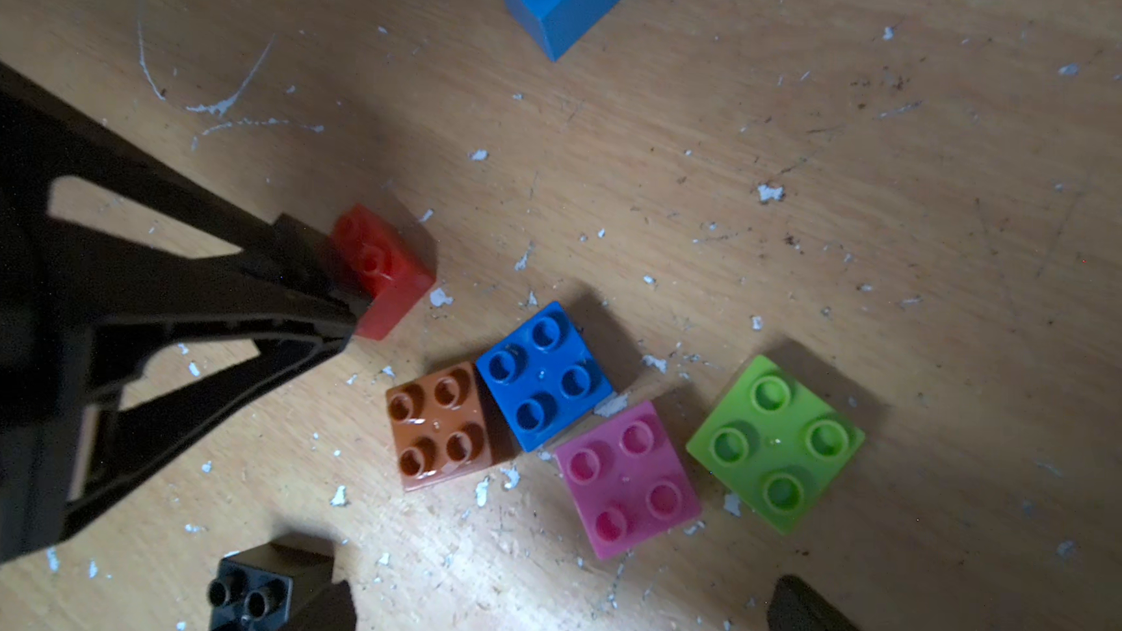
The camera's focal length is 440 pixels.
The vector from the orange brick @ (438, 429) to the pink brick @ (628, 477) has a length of 5.9 cm.
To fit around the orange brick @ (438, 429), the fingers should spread 3.1 cm.
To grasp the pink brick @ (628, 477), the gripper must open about 3.1 cm.
